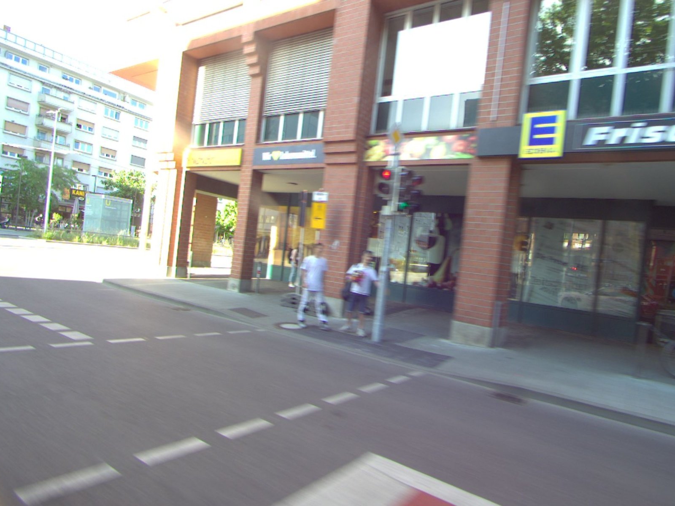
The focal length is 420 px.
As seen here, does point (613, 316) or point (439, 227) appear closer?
point (613, 316)

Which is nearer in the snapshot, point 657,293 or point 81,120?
point 657,293

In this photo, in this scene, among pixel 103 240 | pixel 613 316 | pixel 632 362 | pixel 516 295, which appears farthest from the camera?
pixel 103 240

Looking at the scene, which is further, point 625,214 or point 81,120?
point 81,120

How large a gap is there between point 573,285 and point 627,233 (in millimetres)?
1803

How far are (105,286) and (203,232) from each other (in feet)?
27.5

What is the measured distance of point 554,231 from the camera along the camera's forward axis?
444 inches

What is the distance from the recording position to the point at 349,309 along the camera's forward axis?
28.4ft

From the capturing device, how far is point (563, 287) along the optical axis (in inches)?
435

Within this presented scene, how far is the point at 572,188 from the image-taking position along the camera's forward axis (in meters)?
9.79

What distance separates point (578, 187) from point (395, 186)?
4.71m

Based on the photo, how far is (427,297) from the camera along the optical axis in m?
13.4

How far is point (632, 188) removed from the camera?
902 centimetres

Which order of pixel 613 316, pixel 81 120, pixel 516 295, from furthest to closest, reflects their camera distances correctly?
pixel 81 120 → pixel 516 295 → pixel 613 316

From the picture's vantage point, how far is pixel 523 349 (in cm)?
823

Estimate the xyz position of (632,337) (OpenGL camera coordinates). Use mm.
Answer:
(7420, -2034, -10004)

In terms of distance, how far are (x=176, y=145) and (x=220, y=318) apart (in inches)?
305

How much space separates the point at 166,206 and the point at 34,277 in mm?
4361

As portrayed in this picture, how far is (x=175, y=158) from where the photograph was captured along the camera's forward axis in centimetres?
1468

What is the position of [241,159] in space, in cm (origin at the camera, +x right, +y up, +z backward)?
(-294, 277, -1306)

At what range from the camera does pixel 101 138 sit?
61680 mm

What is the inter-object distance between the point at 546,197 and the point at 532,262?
179 cm

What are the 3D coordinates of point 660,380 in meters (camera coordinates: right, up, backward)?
(5.52, -2.09, -6.75)
